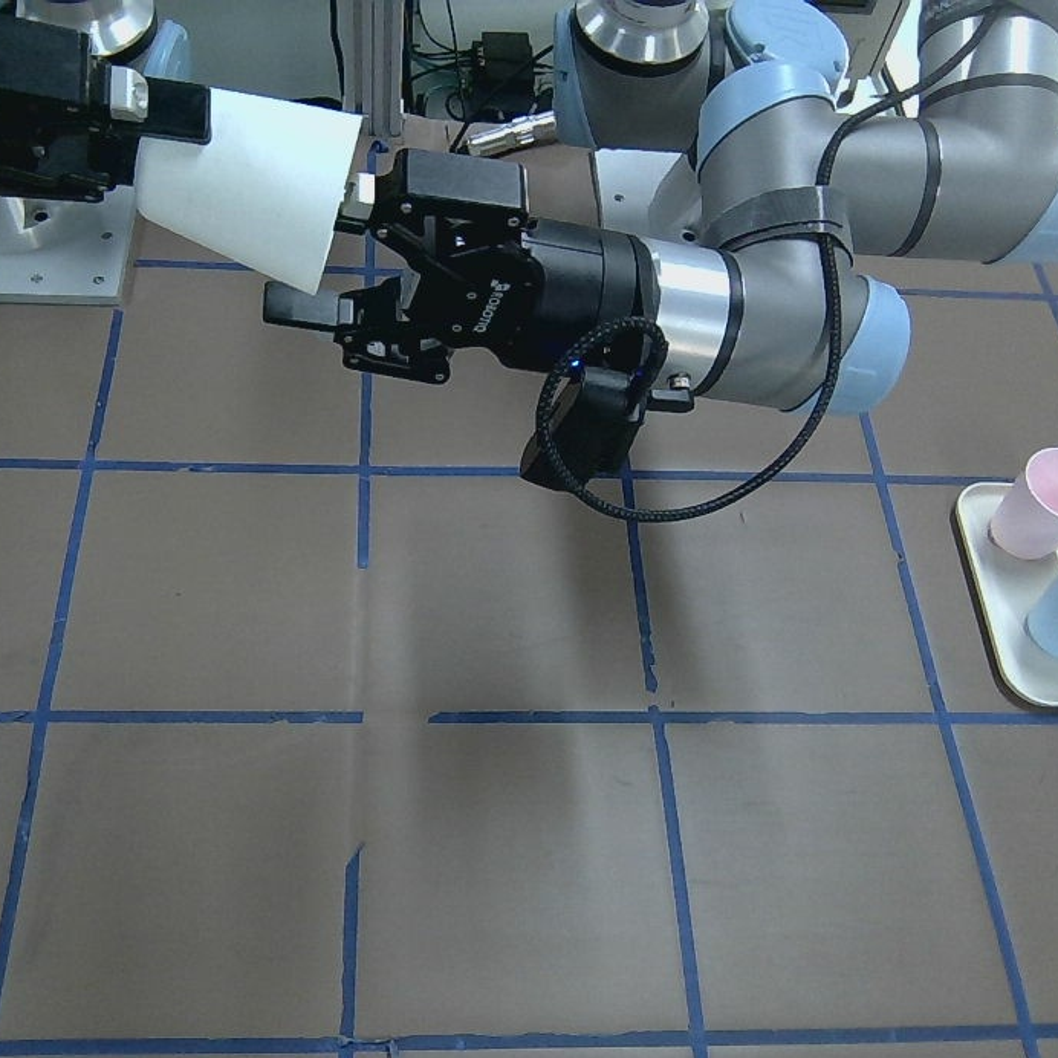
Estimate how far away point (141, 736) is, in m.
0.836
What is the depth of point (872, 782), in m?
0.846
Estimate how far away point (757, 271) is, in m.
0.537
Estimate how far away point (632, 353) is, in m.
0.531
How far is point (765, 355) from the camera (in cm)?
53.6
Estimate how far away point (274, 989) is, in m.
0.746
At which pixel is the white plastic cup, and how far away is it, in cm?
(266, 187), 43.9 cm
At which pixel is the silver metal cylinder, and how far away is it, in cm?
(522, 132), 117.7 cm
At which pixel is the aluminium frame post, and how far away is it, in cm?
(372, 28), 108.5 cm
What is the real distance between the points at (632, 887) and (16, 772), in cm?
47.7
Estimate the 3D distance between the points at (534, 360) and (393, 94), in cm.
75.9
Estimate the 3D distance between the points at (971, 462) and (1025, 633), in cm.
18.1
